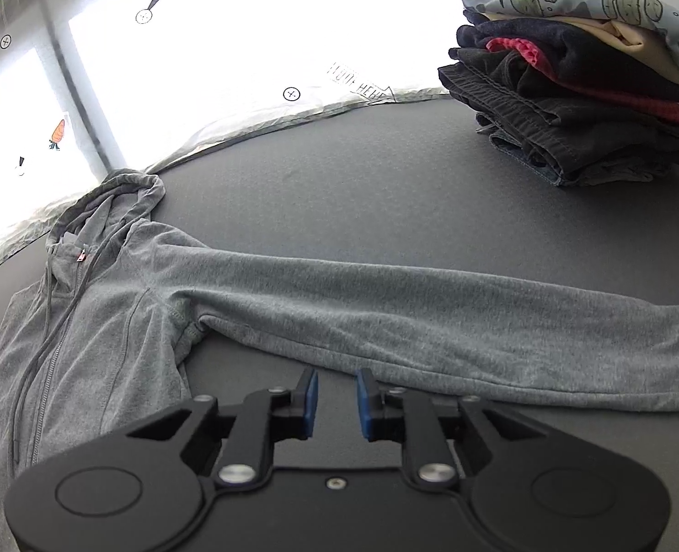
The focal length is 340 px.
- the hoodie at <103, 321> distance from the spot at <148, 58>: 17in
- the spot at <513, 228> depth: 11in
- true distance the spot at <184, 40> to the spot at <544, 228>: 23in
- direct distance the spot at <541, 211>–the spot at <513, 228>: 2in
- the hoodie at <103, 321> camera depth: 11in
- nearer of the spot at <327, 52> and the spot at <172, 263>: The spot at <172, 263>
